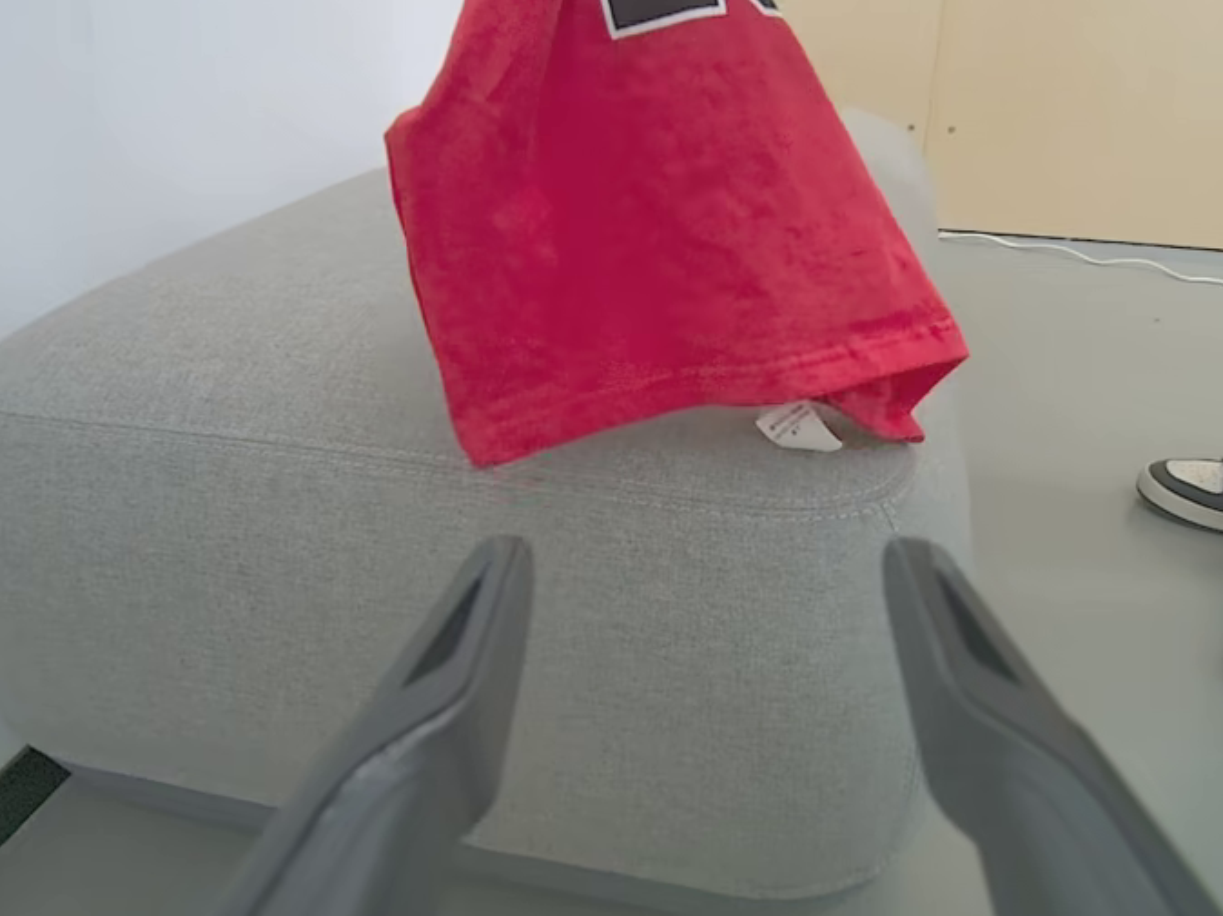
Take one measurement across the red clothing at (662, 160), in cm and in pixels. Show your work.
True span ~ 16.4 cm
Edge pixels: (417, 297), (815, 75)
Span in pixels = sqrt((815 - 417)**2 + (297 - 75)**2) = 456 px
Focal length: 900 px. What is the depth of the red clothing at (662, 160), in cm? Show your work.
Depth = focal length * true span / span in pixels = 900 * 16.4 / 456 = 32.4 cm
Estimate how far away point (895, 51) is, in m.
1.82
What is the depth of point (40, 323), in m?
0.48
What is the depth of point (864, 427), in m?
0.40
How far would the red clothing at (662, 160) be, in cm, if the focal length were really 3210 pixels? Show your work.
Depth = focal length * true span / span in pixels = 3210 * 16.4 / 456 = 115.4 cm
